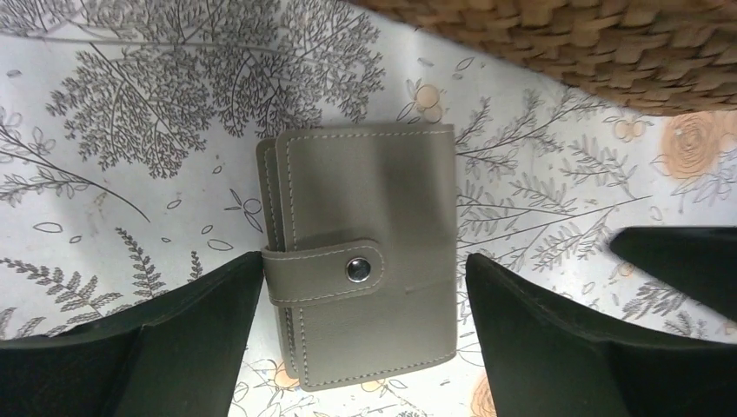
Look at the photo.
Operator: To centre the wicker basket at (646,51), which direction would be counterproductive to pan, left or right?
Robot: Left
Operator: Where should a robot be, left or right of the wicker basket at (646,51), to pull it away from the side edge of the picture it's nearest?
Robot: Left
